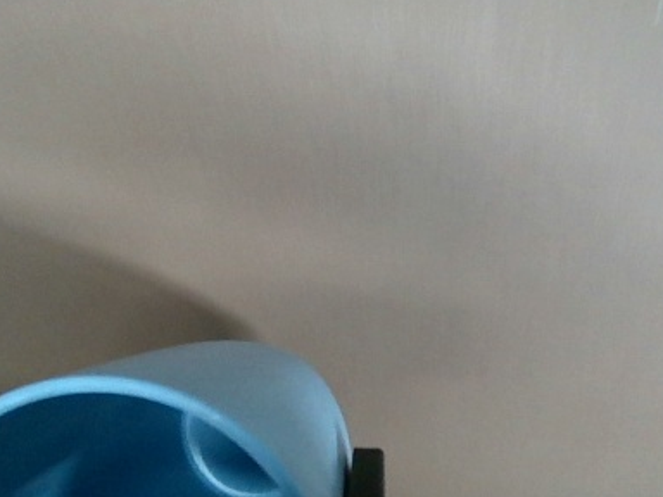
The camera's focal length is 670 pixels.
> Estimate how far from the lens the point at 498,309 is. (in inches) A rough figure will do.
10 in.
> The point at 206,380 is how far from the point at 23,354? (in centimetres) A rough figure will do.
10 cm.
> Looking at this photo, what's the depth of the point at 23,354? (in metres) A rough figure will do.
0.21 m.
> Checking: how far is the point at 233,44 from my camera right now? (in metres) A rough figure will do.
0.19 m.
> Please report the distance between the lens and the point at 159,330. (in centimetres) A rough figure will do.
22 cm.
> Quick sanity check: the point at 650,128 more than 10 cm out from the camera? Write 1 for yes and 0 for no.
1
